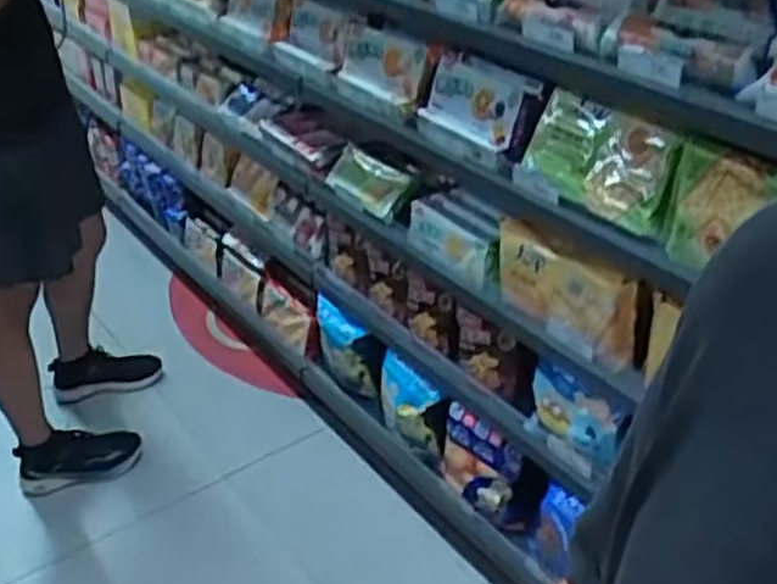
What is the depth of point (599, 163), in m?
1.343
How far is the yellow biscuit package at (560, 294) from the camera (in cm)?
147.6
